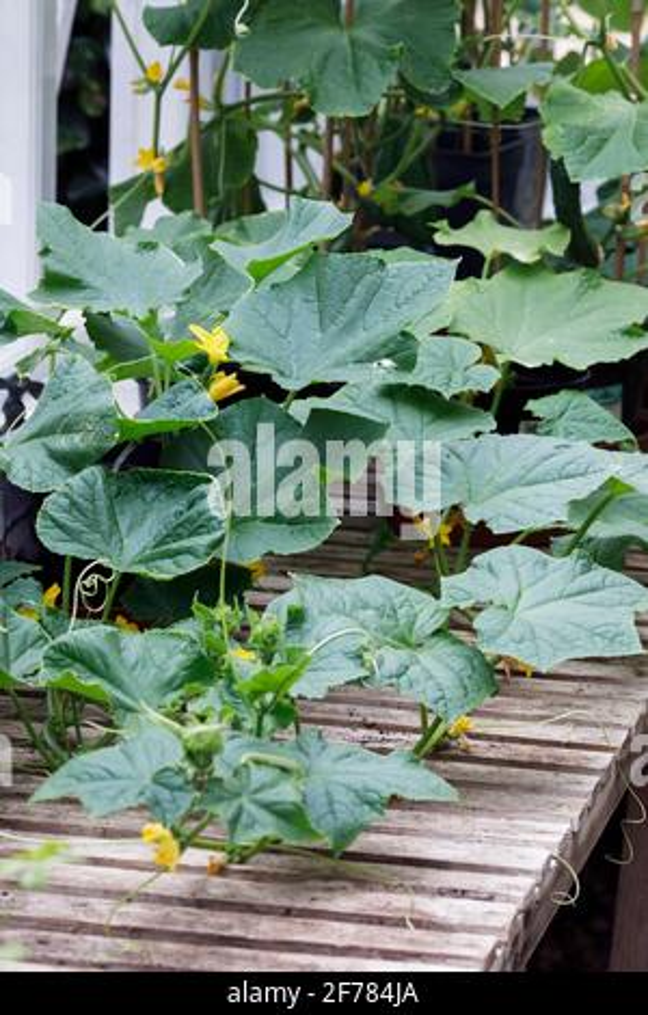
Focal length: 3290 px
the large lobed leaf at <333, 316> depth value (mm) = 2566
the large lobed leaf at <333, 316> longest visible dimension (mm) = 180
